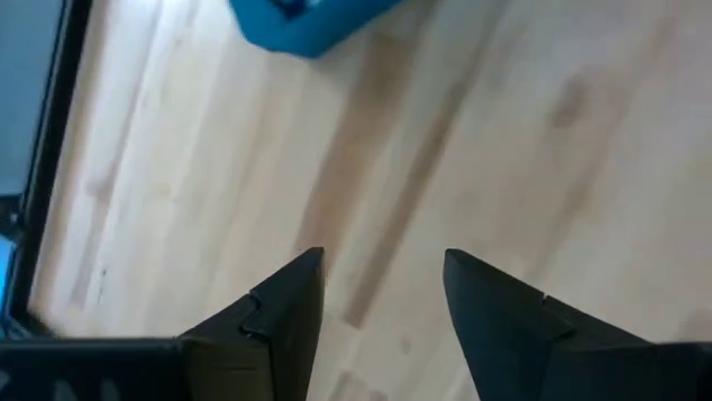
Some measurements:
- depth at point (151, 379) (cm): 3
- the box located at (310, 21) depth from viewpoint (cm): 24
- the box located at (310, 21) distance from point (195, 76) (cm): 16
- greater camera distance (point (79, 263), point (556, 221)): point (79, 263)
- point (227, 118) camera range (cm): 33
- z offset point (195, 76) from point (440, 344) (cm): 7
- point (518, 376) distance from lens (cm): 7
